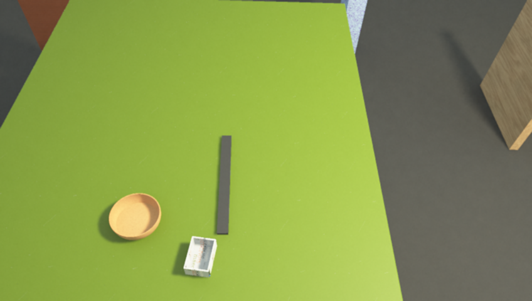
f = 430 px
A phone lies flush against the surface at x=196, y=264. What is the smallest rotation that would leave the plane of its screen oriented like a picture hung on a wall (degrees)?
90 deg.

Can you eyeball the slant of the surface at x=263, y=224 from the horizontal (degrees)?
0 deg.

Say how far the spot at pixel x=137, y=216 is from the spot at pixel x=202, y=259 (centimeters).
18.5cm.

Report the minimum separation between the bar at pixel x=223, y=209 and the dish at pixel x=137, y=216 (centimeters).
12.5cm.

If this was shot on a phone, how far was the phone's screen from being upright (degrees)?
51 deg.

